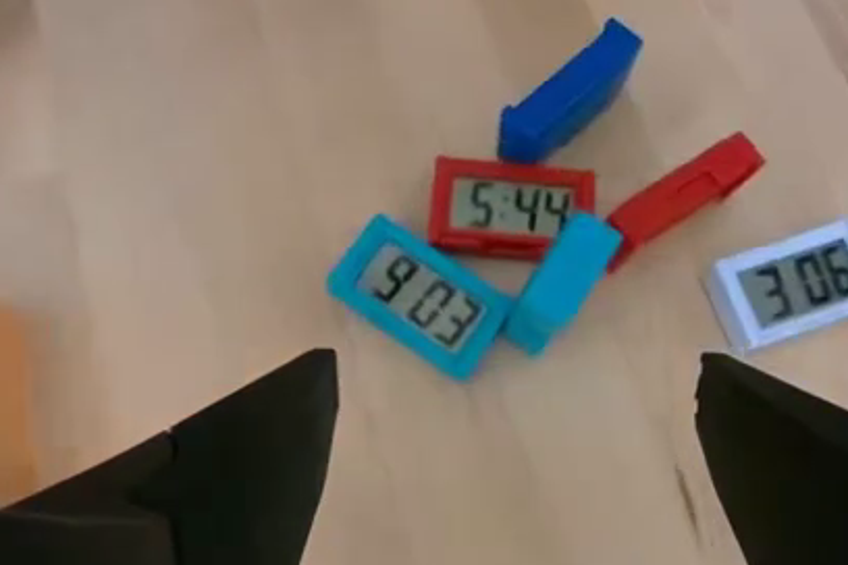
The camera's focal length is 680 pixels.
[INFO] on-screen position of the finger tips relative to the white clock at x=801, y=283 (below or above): below
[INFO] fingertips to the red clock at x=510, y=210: 0.15 meters
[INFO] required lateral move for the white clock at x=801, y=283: right
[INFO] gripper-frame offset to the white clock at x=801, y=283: right by 0.12 meters, down by 0.04 meters, forward by 0.14 meters
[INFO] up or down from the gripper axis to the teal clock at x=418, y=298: down
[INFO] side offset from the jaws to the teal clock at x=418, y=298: left by 0.02 meters
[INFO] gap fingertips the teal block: 0.10 meters
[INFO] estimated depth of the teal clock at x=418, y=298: 0.25 meters
